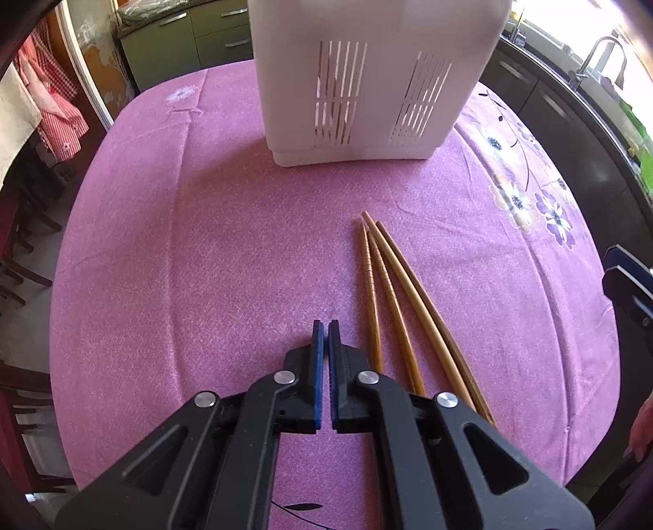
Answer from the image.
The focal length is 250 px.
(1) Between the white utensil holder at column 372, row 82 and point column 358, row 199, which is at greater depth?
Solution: Point column 358, row 199.
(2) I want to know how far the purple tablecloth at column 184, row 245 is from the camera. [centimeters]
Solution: 14.3 centimeters.
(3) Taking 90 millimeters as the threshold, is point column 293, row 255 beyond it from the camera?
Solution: Yes.
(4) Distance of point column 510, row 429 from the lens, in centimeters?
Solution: 10.7 centimeters.
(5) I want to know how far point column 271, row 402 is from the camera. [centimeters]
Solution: 6.3 centimeters.
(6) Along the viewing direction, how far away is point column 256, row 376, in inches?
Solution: 4.7 inches.
